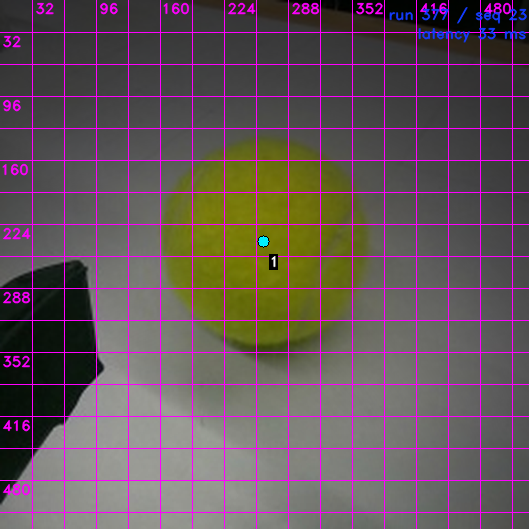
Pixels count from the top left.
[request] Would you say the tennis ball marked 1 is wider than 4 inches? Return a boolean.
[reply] false
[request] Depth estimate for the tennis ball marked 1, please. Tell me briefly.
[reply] It's roughly 5.1 inches from the lens.
